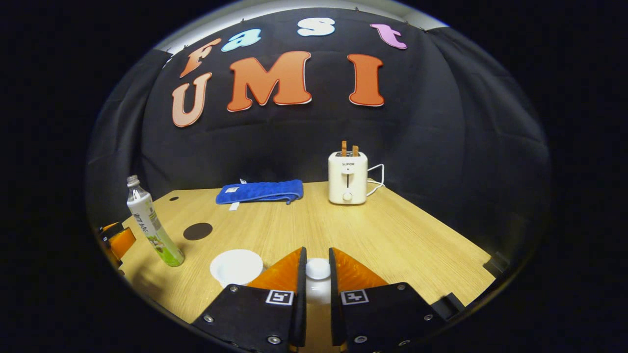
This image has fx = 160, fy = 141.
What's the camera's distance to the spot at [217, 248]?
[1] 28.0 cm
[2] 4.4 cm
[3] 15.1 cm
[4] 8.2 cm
1
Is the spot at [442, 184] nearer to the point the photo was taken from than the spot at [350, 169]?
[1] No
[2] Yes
1
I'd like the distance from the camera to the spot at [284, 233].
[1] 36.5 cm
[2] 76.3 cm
1
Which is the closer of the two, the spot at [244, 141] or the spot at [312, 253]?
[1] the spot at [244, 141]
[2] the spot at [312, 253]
2
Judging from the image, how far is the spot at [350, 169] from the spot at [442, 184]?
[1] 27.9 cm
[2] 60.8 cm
2
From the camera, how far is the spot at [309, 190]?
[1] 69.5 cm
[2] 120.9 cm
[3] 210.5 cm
1
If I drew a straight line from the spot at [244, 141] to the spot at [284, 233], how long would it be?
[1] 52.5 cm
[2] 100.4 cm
1
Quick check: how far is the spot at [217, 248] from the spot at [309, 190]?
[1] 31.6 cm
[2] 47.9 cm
2
